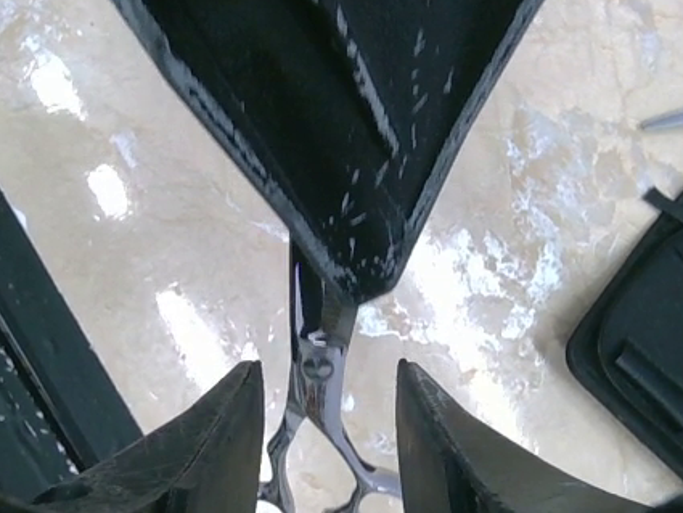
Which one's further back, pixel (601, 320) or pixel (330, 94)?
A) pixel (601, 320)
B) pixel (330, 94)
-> A
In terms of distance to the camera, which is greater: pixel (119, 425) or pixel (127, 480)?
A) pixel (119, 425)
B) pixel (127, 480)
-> A
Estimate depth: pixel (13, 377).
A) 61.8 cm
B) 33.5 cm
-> B
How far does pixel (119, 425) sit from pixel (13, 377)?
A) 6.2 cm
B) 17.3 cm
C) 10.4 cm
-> A
